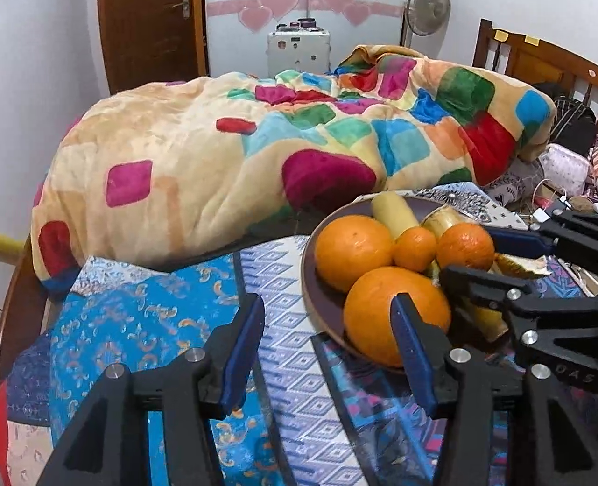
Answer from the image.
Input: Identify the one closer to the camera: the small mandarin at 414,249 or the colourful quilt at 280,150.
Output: the small mandarin
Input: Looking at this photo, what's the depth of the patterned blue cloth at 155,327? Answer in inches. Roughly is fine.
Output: 8 inches
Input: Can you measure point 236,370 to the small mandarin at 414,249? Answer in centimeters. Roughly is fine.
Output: 14 centimeters
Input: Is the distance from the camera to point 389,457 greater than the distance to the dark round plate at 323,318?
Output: no
